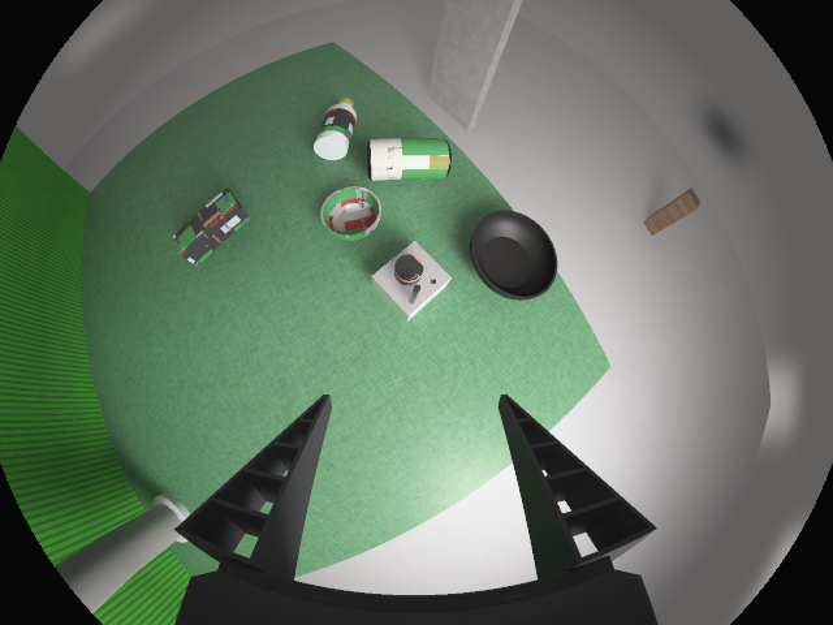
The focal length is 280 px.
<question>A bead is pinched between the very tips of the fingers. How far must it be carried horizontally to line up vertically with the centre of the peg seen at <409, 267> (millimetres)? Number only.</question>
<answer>130</answer>
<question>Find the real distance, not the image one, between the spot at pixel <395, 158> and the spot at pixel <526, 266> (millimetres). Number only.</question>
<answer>249</answer>
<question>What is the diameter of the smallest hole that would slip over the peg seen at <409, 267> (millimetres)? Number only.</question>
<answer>33</answer>
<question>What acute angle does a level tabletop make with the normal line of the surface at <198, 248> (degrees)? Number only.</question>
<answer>1</answer>
